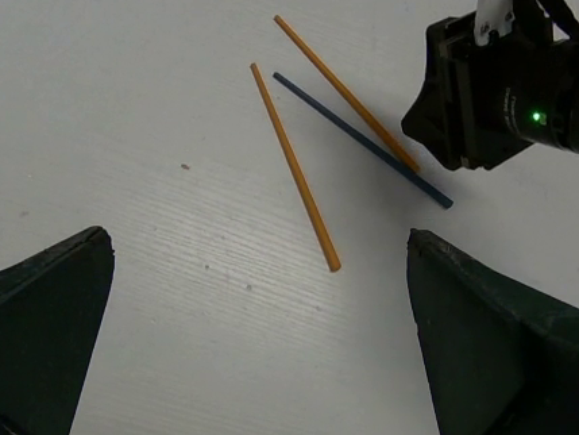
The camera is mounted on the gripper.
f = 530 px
point column 93, row 139 distance from lens ... 39.9 centimetres.
greater camera distance (point column 572, row 389, point column 464, row 311) ... Point column 464, row 311.
spatial distance point column 96, row 414 to point column 543, row 170 ... 41.3 centimetres.
point column 401, row 233 depth from viewpoint ... 43.1 centimetres.
point column 96, row 414 depth from viewpoint ... 34.8 centimetres.
range to point column 543, row 170 ... 47.8 centimetres.
point column 365, row 397 camera range ... 38.7 centimetres.
point column 401, row 233 / point column 365, row 397 distance ... 12.9 centimetres.
